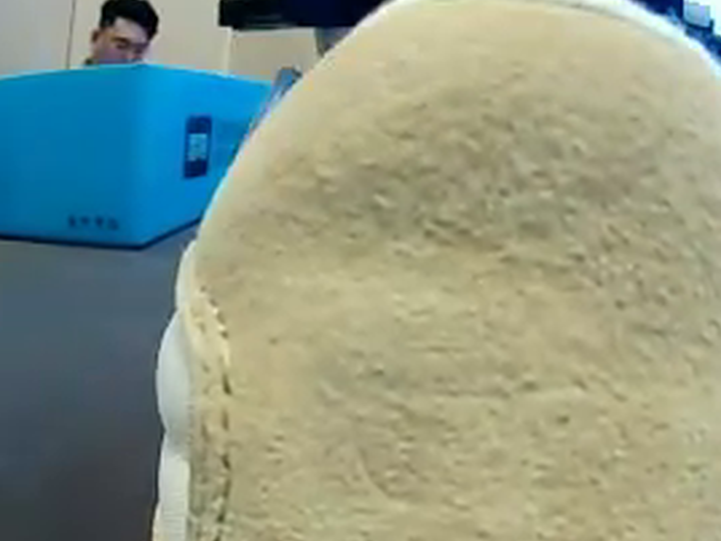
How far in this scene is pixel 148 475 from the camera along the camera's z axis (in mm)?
161

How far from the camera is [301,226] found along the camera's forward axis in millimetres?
48

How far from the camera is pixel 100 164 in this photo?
0.399 meters

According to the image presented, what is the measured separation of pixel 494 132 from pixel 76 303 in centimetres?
30.8

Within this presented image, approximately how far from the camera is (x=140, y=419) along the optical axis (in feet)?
0.630

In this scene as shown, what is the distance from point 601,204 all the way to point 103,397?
0.207m

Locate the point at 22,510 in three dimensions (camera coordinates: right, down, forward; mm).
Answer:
(-102, 66, 135)

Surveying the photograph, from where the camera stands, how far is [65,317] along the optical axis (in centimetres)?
27.7

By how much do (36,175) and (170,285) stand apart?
0.614 feet

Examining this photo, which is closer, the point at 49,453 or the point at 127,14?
the point at 49,453

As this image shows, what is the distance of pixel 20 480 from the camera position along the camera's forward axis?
0.483 ft

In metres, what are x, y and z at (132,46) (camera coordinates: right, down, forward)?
(-0.722, -0.717, 1.592)

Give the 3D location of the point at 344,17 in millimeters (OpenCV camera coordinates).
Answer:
(-4, -53, 109)

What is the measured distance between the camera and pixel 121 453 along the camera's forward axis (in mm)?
170

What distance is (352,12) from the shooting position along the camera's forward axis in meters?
0.108

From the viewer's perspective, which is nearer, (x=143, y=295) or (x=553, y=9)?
(x=553, y=9)

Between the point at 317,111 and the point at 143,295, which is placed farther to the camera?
the point at 143,295

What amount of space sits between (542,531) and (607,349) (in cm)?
1.7

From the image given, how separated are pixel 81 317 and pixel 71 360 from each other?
2.08 inches

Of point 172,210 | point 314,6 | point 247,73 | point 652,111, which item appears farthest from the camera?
point 247,73

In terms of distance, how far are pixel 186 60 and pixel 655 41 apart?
110.46 inches

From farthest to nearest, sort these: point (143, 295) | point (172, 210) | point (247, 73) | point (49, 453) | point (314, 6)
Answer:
point (247, 73)
point (172, 210)
point (143, 295)
point (49, 453)
point (314, 6)

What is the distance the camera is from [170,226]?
0.459 m
